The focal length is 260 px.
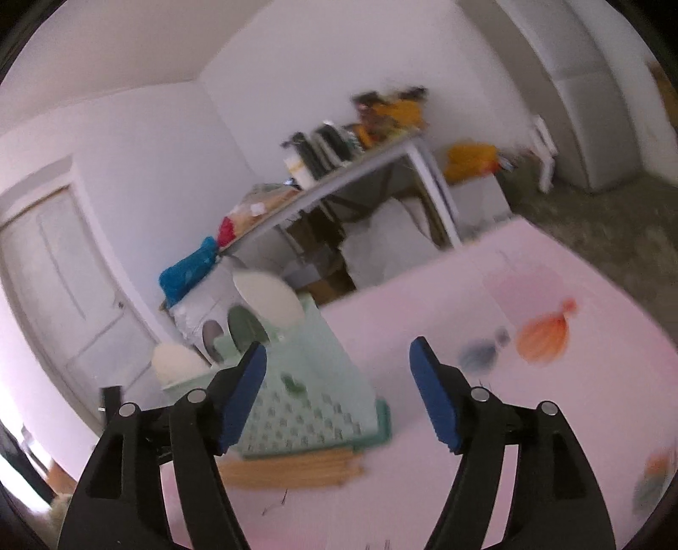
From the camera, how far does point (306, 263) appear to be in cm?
144.9

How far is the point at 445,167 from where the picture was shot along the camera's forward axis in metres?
1.77

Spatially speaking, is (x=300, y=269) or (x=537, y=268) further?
(x=300, y=269)

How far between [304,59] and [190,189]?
59.00 inches

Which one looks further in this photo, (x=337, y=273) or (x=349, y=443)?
(x=337, y=273)

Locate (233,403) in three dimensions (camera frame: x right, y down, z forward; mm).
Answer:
(-34, 42, 76)

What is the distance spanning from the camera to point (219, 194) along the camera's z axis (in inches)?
80.96

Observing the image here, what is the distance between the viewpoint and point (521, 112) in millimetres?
1287

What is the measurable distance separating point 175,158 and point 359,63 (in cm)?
171.8

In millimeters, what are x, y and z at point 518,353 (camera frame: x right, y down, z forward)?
(180, 73, 203)

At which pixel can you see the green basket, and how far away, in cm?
(304, 398), 19.2 cm

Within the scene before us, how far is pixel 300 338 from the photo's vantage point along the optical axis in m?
0.17

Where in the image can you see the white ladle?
(266, 298)

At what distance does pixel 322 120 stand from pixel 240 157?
3.265ft

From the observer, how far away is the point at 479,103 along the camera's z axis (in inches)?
54.99

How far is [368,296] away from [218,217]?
6.244 ft

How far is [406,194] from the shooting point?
1532mm

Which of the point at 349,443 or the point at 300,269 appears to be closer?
the point at 349,443

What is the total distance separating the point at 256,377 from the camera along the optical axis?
0.326 ft
